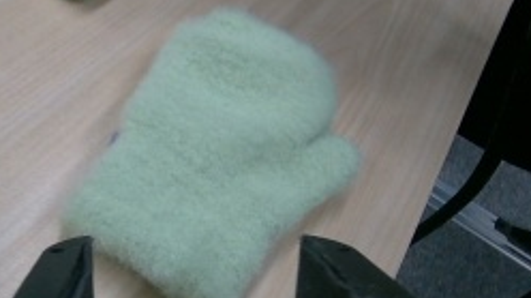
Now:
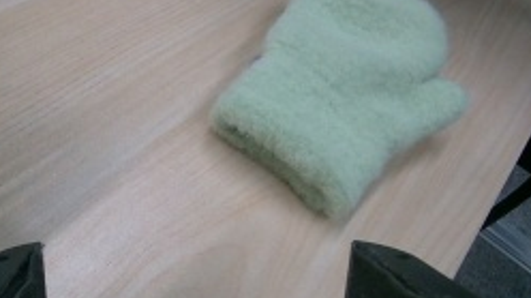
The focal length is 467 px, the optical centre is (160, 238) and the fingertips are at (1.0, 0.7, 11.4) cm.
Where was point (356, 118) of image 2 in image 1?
[228, 207]
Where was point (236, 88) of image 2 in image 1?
[81, 190]
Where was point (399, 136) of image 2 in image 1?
[280, 219]
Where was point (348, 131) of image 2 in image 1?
[218, 225]
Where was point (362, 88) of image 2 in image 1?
[235, 167]
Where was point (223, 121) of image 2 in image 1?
[67, 233]
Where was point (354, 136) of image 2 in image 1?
[226, 229]
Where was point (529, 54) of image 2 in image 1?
[438, 71]
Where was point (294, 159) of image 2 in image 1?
[151, 274]
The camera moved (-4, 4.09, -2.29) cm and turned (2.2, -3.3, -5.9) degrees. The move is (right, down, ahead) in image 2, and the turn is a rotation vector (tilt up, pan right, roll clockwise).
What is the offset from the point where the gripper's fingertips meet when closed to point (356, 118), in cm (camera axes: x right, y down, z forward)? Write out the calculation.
Match in image 1: (228, 207)
Lens distortion: small
Without the rotation = (228, 207) rotated by (-2.2, 3.3, 5.9) degrees = (258, 233)
Parallax in y = 233 - 118 = 115 px
Pixels from centre = 233 - 238 = -5 px
Depth = (focal length * move down - pixels from centre * move ahead) / parallax = (467 * 4.09 - (-5) * (-2.29)) / 115 = (1910.03 - 11.45) / 115 = 1898.58 / 115 = 16.5 cm
Right of the camera = (x - centre x) * depth / focal length = (356 - 160) * 16.5 / 467 = 6.9 cm
Down from the camera = (y - centre y) * depth / focal length = (118 - 238) * 16.5 / 467 = -4.2 cm
Offset = (right, down, depth) - fingertips = (6.9, -4.2, 16.5) - (1.0, 0.7, 11.4) = (5.9, -4.9, 5.1) cm
If I closed now, would that point be between the fingertips? no
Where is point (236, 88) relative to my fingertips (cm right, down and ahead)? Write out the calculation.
Match in image 1: (81, 190)
Lens distortion: small
Without the rotation = (81, 190) rotated by (-2.2, 3.3, 5.9) degrees = (113, 202)
Parallax in x = 113 - 236 = -123 px
Pixels from centre = 113 - 160 = -47 px
Depth = (focal length * move right - pixels from centre * move ahead) / parallax = (467 * (-4) - (-47) * (-2.29)) / (-123) = (-1868 - 107.63) / (-123) = -1975.63 / (-123) = 16.1 cm
Right of the camera = (x - centre x) * depth / focal length = (236 - 160) * 16.1 / 467 = 2.6 cm
Down from the camera = (y - centre y) * depth / focal length = (88 - 238) * 16.1 / 467 = -5.2 cm
Offset = (right, down, depth) - fingertips = (2.6, -5.2, 16.1) - (1.0, 0.7, 11.4) = (1.6, -5.9, 4.7) cm
If I closed now, would that point be between the fingertips? no
